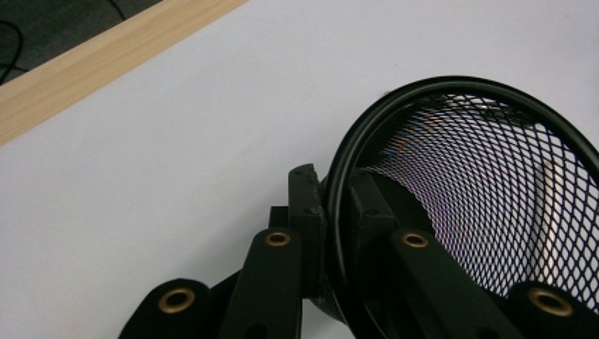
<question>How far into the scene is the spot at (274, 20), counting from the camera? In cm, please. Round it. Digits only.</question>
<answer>33</answer>
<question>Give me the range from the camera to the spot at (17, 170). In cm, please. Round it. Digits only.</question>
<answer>26</answer>
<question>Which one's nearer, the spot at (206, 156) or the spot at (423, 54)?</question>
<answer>spot at (206, 156)</answer>
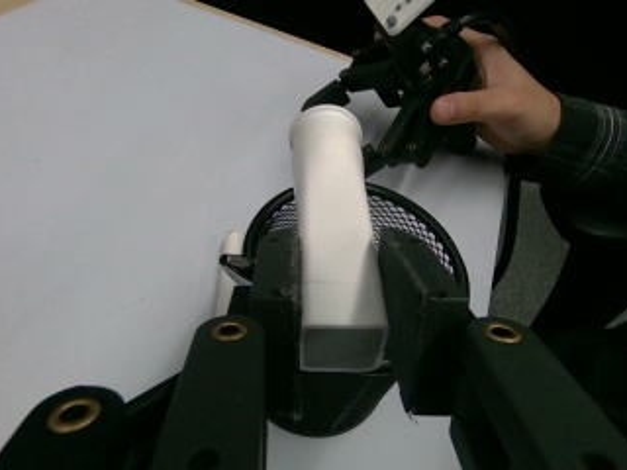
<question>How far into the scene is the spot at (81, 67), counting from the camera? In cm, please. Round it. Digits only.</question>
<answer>38</answer>
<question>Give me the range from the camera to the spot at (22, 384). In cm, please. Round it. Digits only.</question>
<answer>21</answer>
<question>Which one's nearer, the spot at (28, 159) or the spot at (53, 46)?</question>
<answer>spot at (28, 159)</answer>
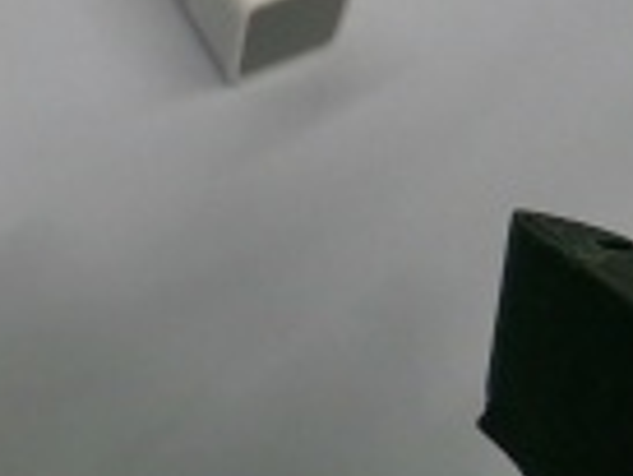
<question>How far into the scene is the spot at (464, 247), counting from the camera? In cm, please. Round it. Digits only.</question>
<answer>15</answer>
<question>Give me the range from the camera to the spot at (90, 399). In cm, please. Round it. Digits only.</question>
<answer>13</answer>
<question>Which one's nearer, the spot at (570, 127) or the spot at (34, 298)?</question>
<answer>spot at (34, 298)</answer>
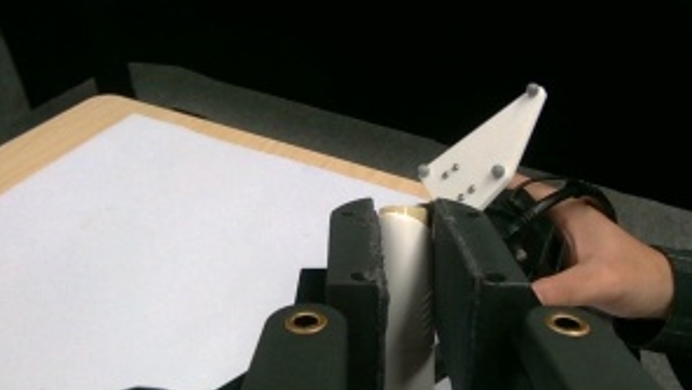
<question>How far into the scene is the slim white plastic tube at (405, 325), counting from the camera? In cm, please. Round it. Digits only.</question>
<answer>10</answer>
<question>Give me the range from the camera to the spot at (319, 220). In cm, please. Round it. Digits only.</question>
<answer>44</answer>
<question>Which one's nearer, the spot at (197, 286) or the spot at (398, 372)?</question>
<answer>spot at (398, 372)</answer>
